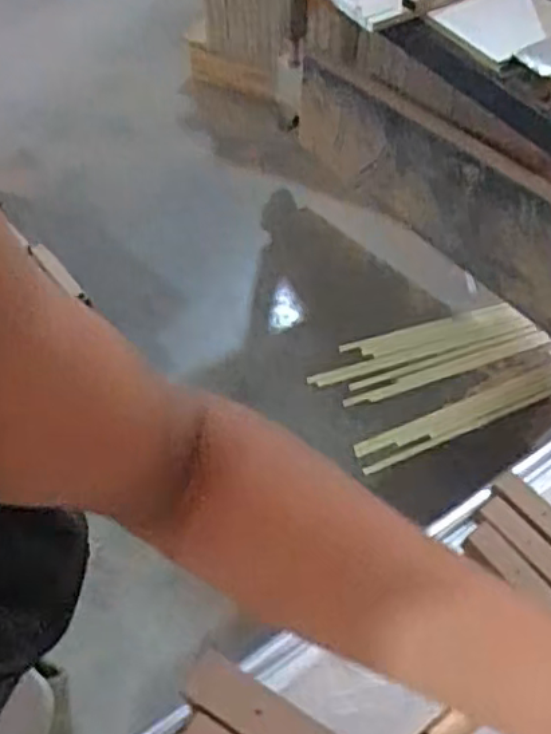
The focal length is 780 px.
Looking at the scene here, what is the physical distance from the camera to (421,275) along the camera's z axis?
181.6cm

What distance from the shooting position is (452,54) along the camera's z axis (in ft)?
3.53

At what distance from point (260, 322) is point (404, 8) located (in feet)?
2.88

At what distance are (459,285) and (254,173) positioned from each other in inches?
29.15

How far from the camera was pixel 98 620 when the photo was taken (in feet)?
4.67

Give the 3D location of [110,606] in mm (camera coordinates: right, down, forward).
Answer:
(-295, 425, 1441)

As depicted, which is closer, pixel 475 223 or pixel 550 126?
pixel 550 126

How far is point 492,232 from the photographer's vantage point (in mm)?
1688

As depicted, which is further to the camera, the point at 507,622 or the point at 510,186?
the point at 510,186

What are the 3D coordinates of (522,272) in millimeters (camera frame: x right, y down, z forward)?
(535, -208, 1677)

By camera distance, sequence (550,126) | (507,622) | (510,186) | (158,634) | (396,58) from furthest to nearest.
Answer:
(396,58) > (510,186) > (158,634) > (550,126) > (507,622)

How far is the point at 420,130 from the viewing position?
1.72 metres

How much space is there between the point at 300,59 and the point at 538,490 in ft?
4.96

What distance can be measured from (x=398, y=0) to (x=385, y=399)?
846 millimetres

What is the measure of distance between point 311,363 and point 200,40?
40.98 inches

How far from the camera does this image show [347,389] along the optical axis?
5.548ft

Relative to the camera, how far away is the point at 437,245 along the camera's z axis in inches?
70.95

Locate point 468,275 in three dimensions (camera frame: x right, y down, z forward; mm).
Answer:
(446, -214, 1784)

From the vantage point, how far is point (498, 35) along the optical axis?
1.11 metres

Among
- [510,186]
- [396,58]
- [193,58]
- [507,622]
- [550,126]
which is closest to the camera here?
[507,622]

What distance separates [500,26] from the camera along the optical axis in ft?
3.60

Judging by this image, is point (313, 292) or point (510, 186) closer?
point (510, 186)

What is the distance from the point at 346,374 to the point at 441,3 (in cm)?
82.1
